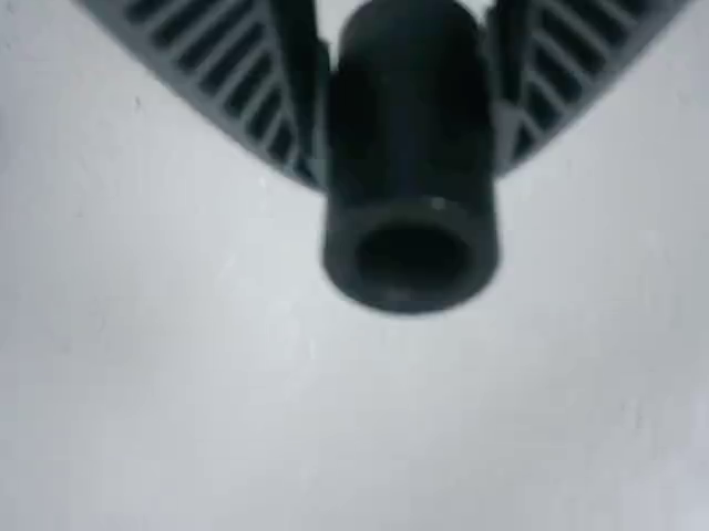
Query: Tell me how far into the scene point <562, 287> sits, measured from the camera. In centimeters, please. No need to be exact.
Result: 29 cm.
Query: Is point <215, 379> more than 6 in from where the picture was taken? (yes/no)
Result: Yes
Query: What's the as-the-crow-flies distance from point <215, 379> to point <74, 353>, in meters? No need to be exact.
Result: roughly 0.08 m
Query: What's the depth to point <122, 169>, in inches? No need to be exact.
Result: Around 11 in.
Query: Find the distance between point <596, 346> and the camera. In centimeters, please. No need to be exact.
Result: Point <596, 346> sits about 29 cm away.
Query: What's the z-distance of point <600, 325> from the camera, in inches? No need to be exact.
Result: Somewhere near 12 in.
